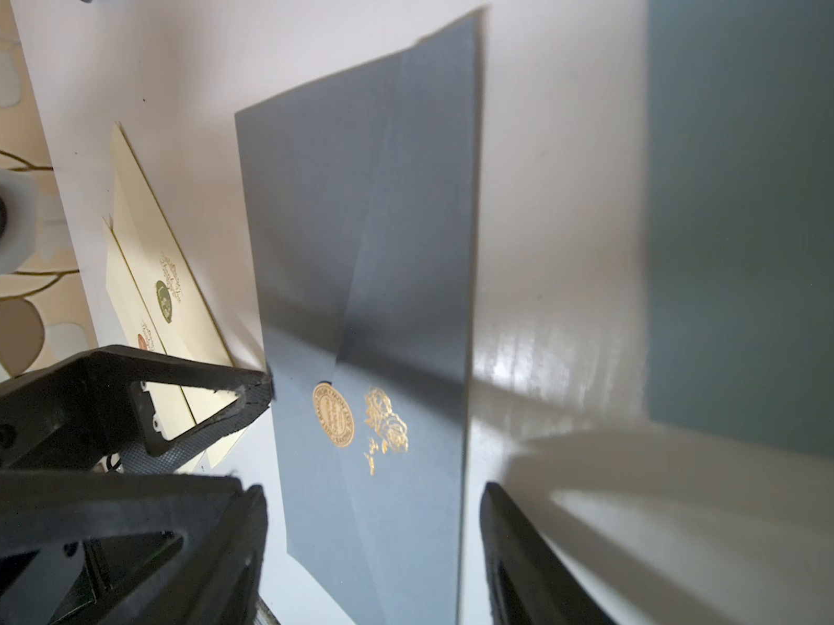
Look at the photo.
<question>how much the gripper must go left-right, up-down and front-back for touching the envelope near <358, 149>, in centimetres?</question>
<answer>Left: 0.4 centimeters / up: 8.1 centimeters / forward: 4.8 centimeters</answer>
<question>Operator check: the round gold seal left or right of TCP?</question>
<answer>Left</answer>
<question>How much reach is still needed along the approach axis to get level with the round gold seal, in centimetres?</question>
<answer>4.8 centimeters</answer>
